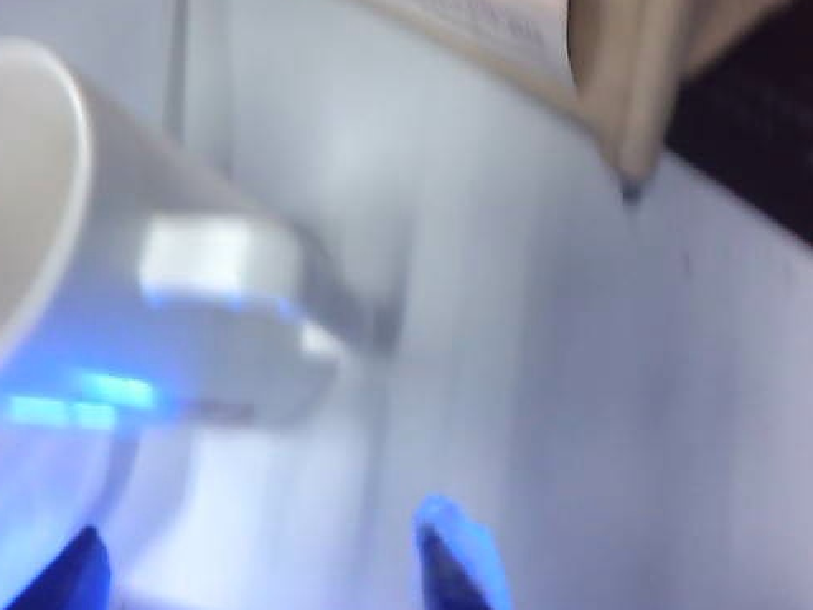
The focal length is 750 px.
The lateral shift required before the jaws line up with the white cup is 8 cm left.
Counting only the direction the gripper points, the white cup is ahead of the jaw tips by 11 cm.
